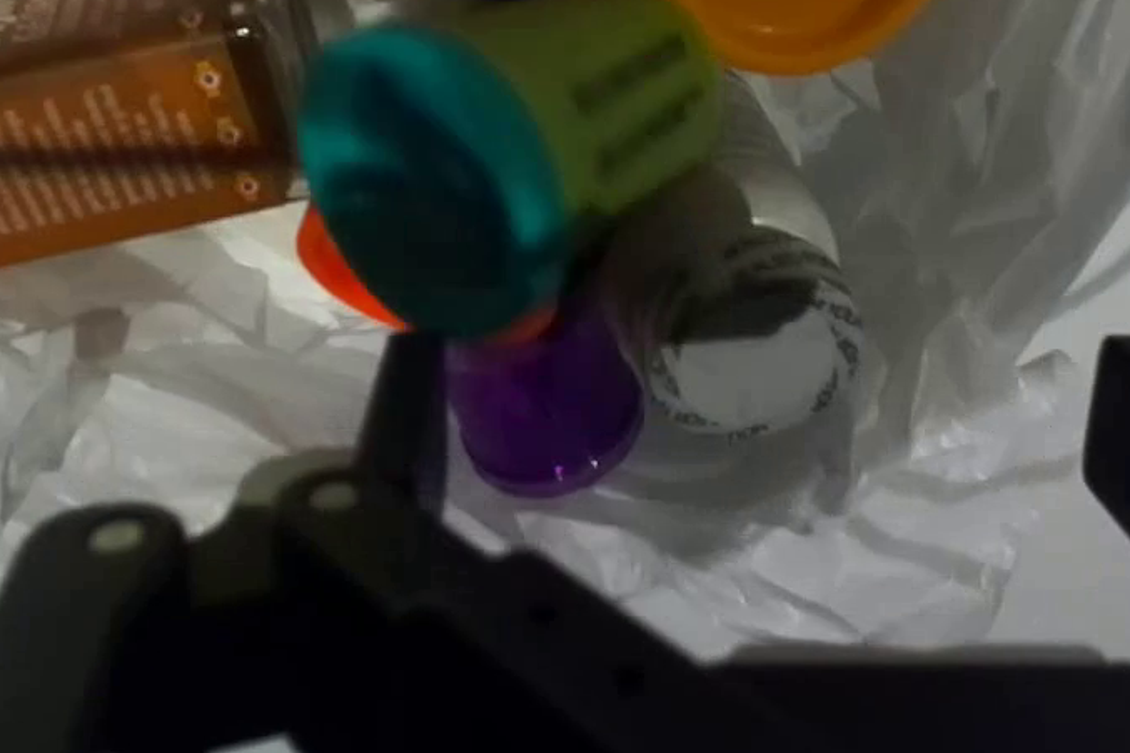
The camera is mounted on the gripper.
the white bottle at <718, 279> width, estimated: 43 mm.
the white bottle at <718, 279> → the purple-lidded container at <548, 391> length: 43 mm.
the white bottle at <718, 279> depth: 199 mm.
